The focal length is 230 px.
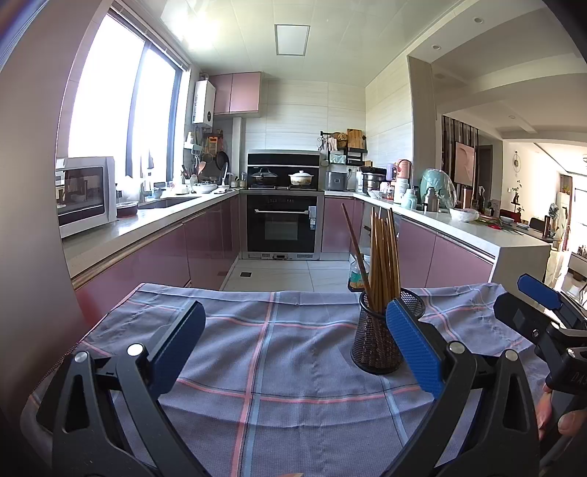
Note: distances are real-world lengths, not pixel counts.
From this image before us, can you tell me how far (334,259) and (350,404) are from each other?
2460mm

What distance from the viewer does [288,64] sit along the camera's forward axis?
2062 mm

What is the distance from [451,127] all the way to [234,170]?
3.526 m

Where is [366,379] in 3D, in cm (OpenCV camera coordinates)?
(9.3, 18.5, 24.0)

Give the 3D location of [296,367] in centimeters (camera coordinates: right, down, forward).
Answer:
(0.1, 17.3, 26.5)

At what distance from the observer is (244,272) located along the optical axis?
225.5 centimetres

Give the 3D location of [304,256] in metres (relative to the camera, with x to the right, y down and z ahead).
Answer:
(0.109, 0.221, 2.617)

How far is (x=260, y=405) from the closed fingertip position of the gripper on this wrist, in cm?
17.4

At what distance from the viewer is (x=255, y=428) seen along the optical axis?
0.169m

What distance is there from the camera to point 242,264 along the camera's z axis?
7.974ft

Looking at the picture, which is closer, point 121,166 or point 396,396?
point 396,396

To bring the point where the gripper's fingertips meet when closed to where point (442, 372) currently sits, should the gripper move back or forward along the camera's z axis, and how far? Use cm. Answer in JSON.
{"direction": "back", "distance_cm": 7.3}

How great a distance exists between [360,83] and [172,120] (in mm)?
2401

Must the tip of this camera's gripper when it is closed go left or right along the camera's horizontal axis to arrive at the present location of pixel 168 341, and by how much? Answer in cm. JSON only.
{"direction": "left", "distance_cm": 5.1}

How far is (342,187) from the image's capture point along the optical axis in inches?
98.49

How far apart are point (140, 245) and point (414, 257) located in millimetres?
1350

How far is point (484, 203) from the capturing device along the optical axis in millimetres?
2030

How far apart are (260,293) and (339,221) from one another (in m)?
2.166

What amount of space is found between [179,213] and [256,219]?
1526 millimetres

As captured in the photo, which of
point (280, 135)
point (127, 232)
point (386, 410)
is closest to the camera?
point (386, 410)

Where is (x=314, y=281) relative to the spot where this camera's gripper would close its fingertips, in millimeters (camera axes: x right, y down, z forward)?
(183, 382, 1981)

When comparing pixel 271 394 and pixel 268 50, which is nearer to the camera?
pixel 271 394

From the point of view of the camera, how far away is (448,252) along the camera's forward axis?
86.4 cm

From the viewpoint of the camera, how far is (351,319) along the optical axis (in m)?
0.369

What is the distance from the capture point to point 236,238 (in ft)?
7.974

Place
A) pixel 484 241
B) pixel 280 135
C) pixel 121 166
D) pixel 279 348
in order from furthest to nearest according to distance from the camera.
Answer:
pixel 280 135 → pixel 121 166 → pixel 484 241 → pixel 279 348

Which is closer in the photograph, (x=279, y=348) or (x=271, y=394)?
(x=271, y=394)
